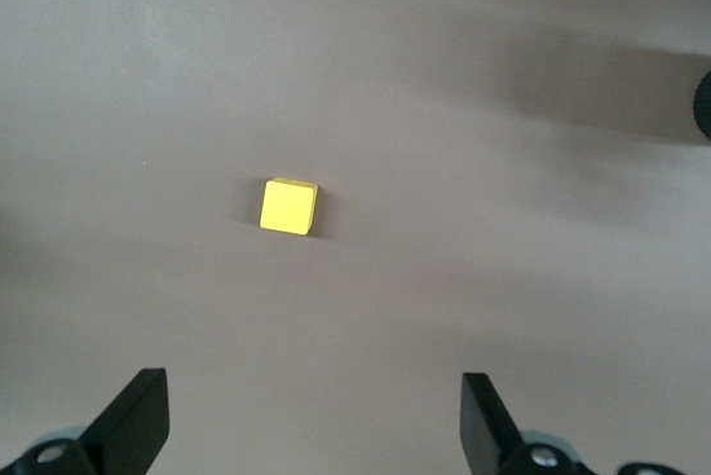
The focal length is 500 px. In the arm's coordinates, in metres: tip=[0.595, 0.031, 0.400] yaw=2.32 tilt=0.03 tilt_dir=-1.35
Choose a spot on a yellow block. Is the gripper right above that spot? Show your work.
Yellow block: pixel (290, 199)
Where the gripper would land: (348, 219)
Offset right in the picture ≈ -0.058 m
Offset up in the picture ≈ 0.028 m
Picture right, in the arm's axes = (cos(yaw), sin(yaw)) = (cos(2.32), sin(2.32)) = (-0.681, 0.732)
Picture up, in the arm's axes = (-sin(yaw), cos(yaw)) = (-0.732, -0.681)
Move = offset right × picture right + offset up × picture up = -0.058 × (-0.681, 0.732) + 0.028 × (-0.732, -0.681) = (0.019, -0.062) m
Target = tip + move = (0.595, 0.031) + (0.019, -0.062) = (0.614, -0.031) m
Length of the move = √(0.019² + (-0.062)²) = 0.065 m
Lined up (within 0.02 m)? 0.065 ≥ 0.02, so no
